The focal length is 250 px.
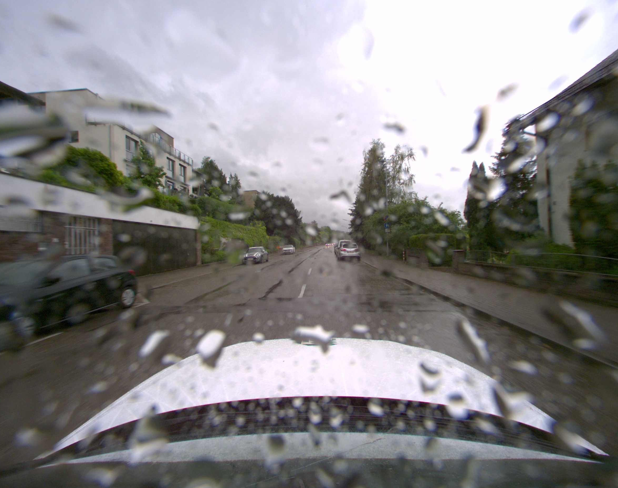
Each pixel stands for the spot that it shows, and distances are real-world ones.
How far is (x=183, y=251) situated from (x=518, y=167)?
21620mm

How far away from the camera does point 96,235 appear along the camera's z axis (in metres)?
10.8

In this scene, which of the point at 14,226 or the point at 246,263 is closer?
the point at 14,226

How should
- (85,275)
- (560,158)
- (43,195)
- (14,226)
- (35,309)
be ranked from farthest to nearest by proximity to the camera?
(560,158) → (43,195) → (14,226) → (85,275) → (35,309)

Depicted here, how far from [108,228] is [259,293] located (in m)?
8.23

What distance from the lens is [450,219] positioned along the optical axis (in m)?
19.0

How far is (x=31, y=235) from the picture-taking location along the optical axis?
820cm

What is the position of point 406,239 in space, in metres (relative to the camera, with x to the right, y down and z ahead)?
(7.22, -0.34, 18.89)

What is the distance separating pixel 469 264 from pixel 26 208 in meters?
15.5

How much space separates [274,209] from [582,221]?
59390 millimetres

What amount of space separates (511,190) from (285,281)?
48.4 feet

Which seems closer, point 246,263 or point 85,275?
point 85,275

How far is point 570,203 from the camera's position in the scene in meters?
6.69

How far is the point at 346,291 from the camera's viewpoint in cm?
790

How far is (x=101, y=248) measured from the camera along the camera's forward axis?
10.9 m

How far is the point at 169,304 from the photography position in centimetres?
689

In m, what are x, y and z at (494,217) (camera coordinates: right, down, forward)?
(11.05, -1.56, 15.01)

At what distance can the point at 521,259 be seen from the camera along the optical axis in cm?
841

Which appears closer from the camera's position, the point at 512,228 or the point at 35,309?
the point at 35,309

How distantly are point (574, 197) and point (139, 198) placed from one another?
59.6 feet

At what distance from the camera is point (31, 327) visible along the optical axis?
14.2ft

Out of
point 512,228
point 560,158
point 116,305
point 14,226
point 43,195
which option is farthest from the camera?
point 512,228

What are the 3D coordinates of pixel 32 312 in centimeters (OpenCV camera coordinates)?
(-474, 116, 444)
